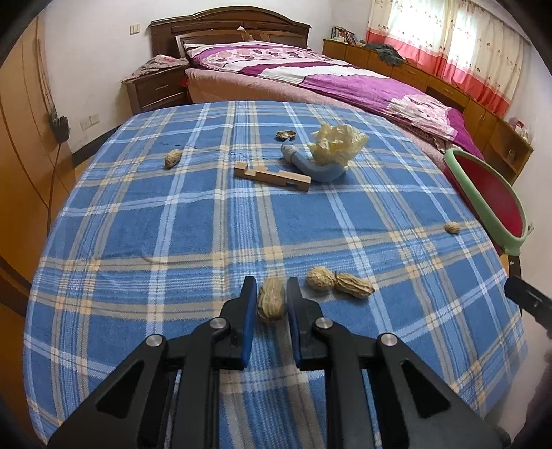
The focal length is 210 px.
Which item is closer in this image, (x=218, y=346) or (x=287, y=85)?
(x=218, y=346)

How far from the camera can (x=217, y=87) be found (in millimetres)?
1080

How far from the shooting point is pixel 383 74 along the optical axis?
6.786 ft

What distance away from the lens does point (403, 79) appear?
6.301ft

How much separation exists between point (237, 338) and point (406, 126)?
0.866 m

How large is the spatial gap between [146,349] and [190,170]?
192mm

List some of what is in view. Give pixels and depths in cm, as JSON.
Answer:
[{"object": "peanut", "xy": [272, 301], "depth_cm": 11.7}, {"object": "plaid tabletop", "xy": [207, 225], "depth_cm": 16.6}]

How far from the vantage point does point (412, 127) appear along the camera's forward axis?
603 millimetres

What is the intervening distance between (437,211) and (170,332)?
0.974ft

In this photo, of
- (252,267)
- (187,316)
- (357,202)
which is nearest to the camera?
(187,316)

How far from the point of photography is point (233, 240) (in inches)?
6.25

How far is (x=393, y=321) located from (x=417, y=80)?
3192mm

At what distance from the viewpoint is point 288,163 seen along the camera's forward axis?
228 mm

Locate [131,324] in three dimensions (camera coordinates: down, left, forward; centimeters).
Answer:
(6.5, 9.6, 10.8)

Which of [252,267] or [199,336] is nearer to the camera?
[199,336]

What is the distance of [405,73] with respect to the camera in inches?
72.74

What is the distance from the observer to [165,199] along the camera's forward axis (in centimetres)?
18.1

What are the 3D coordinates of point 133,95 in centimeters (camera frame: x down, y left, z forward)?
(-98.8, 103.9, 108.2)
